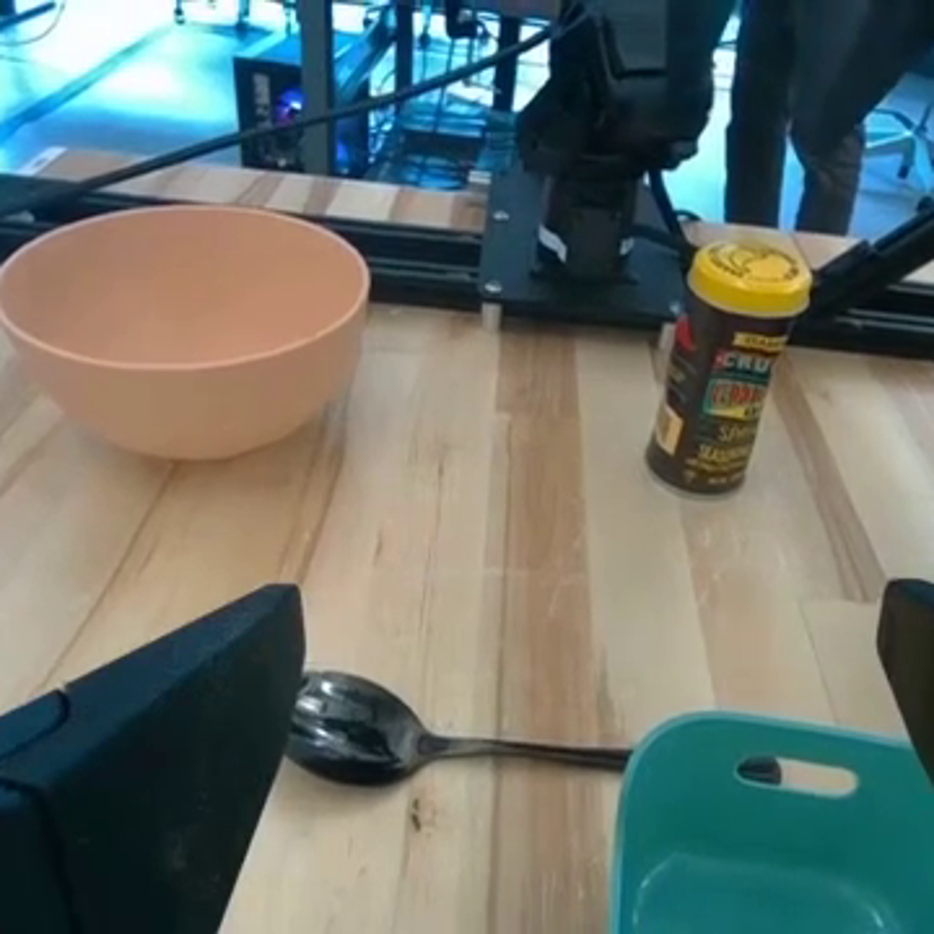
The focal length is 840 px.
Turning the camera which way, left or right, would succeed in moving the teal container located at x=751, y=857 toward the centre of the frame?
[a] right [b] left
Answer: a
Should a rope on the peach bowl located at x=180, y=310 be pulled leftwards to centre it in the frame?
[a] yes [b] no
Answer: b
